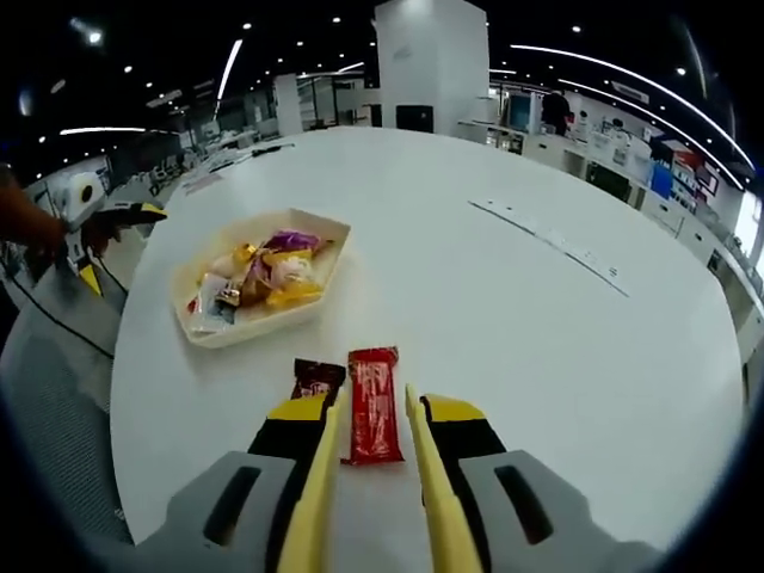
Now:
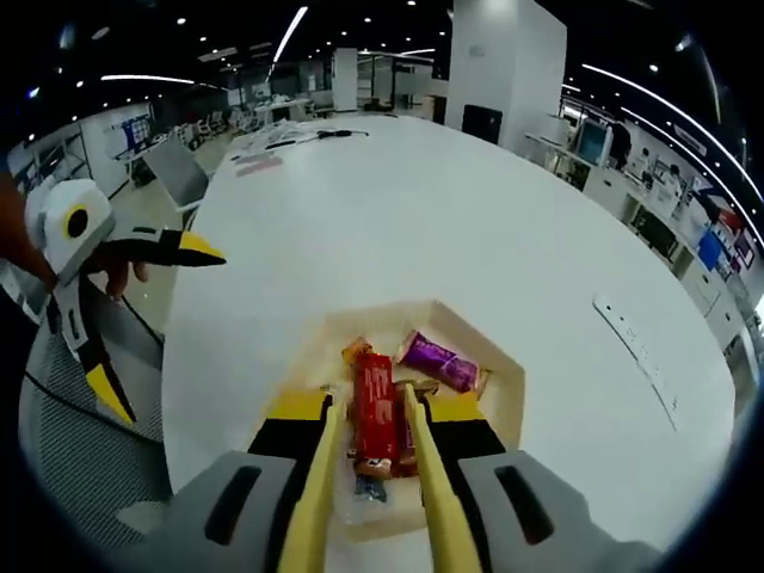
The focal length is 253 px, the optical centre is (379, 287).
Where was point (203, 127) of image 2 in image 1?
[159, 173]
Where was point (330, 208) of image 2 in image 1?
[249, 194]
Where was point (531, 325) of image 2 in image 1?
[389, 218]
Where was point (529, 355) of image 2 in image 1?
[382, 234]
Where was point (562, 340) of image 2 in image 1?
[423, 223]
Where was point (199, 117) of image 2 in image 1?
[155, 164]
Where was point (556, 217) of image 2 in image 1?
[450, 162]
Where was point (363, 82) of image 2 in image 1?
[306, 106]
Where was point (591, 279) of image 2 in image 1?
[474, 190]
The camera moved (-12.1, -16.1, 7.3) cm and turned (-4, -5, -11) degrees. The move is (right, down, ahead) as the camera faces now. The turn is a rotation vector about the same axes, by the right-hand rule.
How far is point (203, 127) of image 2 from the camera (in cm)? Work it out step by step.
Same point in image 1: (159, 173)
Lens distortion: too large to triangulate
Estimated depth ≈ 409.5 cm
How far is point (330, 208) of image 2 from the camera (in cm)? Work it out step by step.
Same point in image 1: (249, 194)
Lens distortion: too large to triangulate
Estimated depth ≈ 44.1 cm
